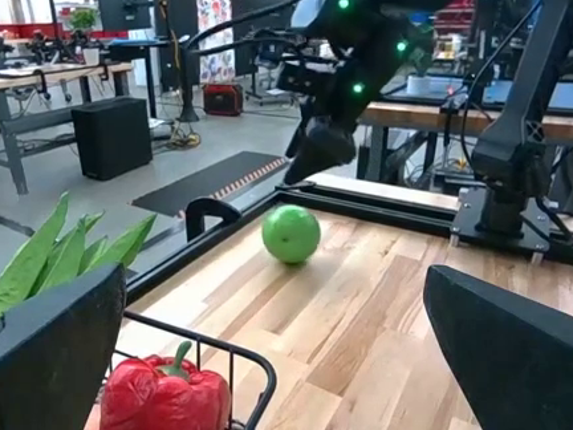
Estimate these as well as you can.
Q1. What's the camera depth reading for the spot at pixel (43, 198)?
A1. Approx. 116.7 inches

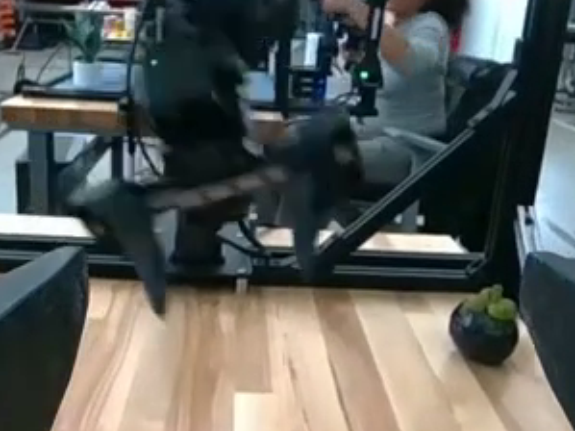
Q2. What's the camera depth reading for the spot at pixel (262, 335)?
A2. Approx. 24.8 inches

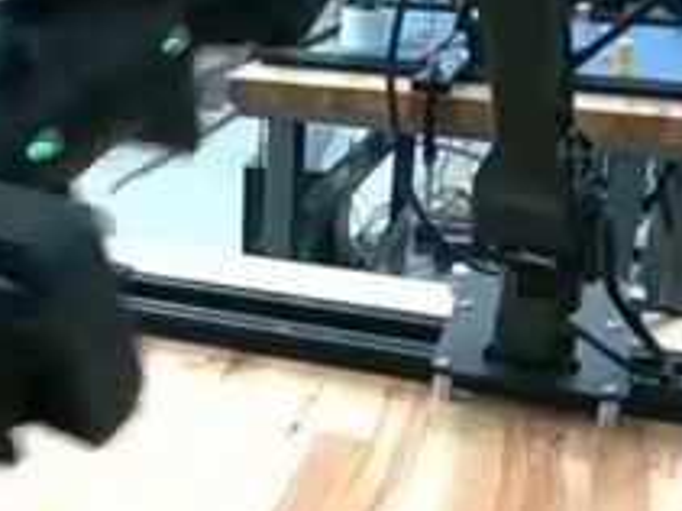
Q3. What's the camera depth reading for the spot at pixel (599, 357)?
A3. Approx. 28.5 inches

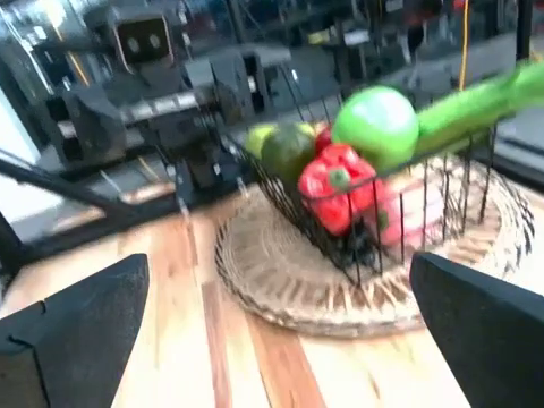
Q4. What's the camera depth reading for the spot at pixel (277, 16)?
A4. Approx. 132.4 inches

